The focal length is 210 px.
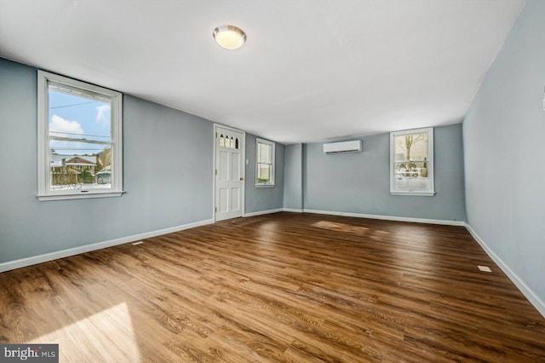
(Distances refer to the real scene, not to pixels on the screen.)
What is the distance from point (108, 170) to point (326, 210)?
5.62 m

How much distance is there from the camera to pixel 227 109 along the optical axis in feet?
13.7

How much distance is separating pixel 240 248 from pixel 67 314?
1922mm

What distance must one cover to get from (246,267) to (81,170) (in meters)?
2.74

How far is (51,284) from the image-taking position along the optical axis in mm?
2057

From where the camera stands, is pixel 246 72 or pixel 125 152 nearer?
pixel 246 72

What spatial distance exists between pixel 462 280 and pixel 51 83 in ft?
17.5

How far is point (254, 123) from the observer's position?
5164 millimetres

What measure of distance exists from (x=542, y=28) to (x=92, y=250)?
17.1 feet

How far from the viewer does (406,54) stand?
234 cm

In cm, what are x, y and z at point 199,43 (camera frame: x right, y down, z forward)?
(-75, -142, 218)

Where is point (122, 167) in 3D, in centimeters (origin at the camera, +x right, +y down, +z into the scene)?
(-240, -22, 338)

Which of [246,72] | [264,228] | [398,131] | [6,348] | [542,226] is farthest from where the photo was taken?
[398,131]

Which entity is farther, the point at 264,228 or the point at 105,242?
the point at 264,228

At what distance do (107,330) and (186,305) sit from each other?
0.50 m

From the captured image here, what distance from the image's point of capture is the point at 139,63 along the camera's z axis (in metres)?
2.53

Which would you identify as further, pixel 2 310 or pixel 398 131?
pixel 398 131

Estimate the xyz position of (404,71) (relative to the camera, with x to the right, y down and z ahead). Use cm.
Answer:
(167, -139, 268)

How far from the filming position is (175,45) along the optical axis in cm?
221

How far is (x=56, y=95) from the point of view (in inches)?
110

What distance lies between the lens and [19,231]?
2461 millimetres

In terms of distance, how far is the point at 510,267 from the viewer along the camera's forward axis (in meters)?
2.19

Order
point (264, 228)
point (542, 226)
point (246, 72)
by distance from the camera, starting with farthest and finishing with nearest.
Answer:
point (264, 228), point (246, 72), point (542, 226)
